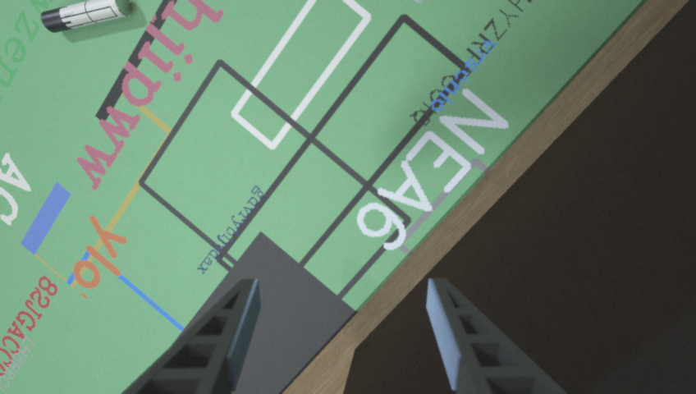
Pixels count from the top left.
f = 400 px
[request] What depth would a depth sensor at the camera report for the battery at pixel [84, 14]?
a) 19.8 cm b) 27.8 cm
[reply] a
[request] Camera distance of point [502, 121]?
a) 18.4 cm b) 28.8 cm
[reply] a
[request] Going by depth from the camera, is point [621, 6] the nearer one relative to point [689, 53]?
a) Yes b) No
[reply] a
